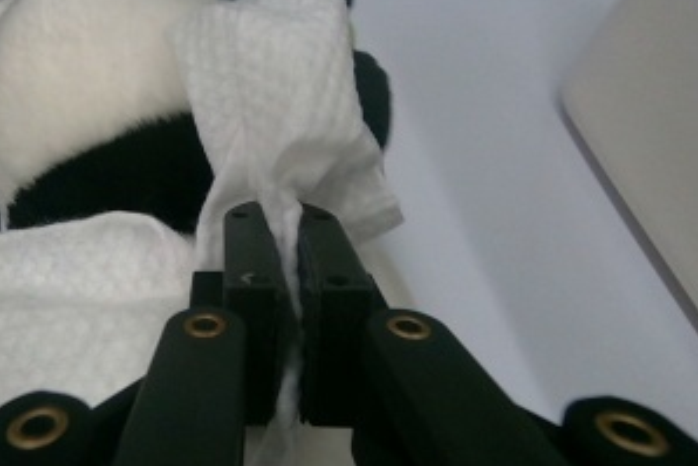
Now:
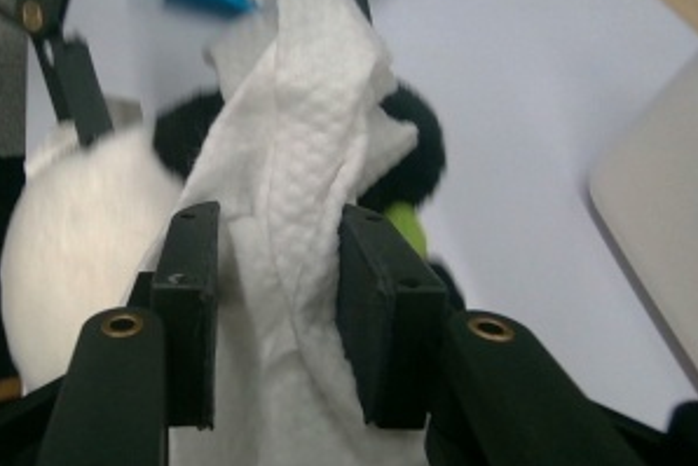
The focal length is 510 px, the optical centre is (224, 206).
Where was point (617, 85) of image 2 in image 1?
[594, 0]
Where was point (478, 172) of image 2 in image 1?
[452, 88]
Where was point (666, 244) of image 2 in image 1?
[634, 140]
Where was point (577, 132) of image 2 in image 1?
[552, 46]
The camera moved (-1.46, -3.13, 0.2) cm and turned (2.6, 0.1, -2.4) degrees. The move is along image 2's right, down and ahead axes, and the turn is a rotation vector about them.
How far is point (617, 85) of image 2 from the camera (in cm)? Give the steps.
Match in image 1: (594, 0)
Lens distortion: small
Without the rotation = (594, 0) rotated by (-2.6, -0.1, 2.4) degrees = (594, 42)
Parallax in y = 42 - 85 = -43 px
Pixels from centre = 42 - 206 = -164 px
Depth = (focal length × move down - pixels from centre × move ahead) / parallax = (510 × (-3.13) - (-164) × 0.2) / (-43) = (-1596.3 - (-32.8)) / (-43) = -1563.5 / (-43) = 36.4 cm
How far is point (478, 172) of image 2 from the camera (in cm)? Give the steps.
Match in image 1: (452, 88)
Lens distortion: small
Without the rotation = (452, 88) rotated by (-2.6, -0.1, 2.4) degrees = (453, 122)
Parallax in y = 122 - 172 = -50 px
Pixels from centre = 122 - 206 = -84 px
Depth = (focal length × move down - pixels from centre × move ahead) / parallax = (510 × (-3.13) - (-84) × 0.2) / (-50) = (-1596.3 - (-16.8)) / (-50) = -1579.5 / (-50) = 31.6 cm
